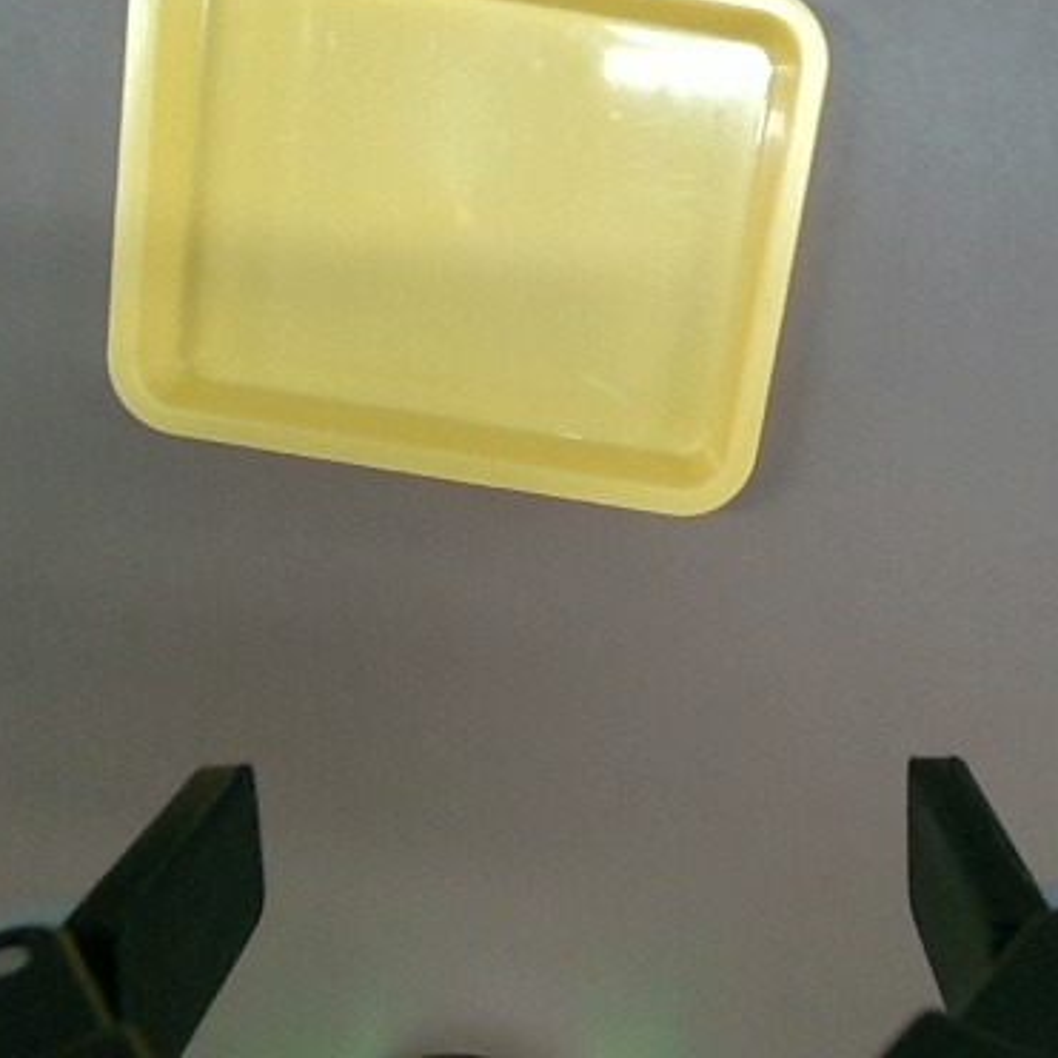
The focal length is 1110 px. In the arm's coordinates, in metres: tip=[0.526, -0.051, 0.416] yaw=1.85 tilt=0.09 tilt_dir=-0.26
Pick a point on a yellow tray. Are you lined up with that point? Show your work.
Yellow tray: pixel (463, 189)
Spot straight below the gripper: (665, 339)
Offset right in the picture ≈ -0.102 m
Offset up in the picture ≈ 0.077 m
Picture right, in the arm's axes = (cos(yaw), sin(yaw)) = (cos(1.85), sin(1.85)) = (-0.276, 0.961)
Picture up, in the arm's axes = (-sin(yaw), cos(yaw)) = (-0.961, -0.276)
Move = offset right · picture right + offset up · picture up = -0.102 · (-0.276, 0.961) + 0.077 · (-0.961, -0.276) = (-0.046, -0.119) m
Target = tip + move = (0.526, -0.051) + (-0.046, -0.119) = (0.480, -0.170) m
Length of the move = √((-0.046)² + (-0.119)²) = 0.128 m
Lined up (within 0.02 m)? 0.128 ≥ 0.02, so no
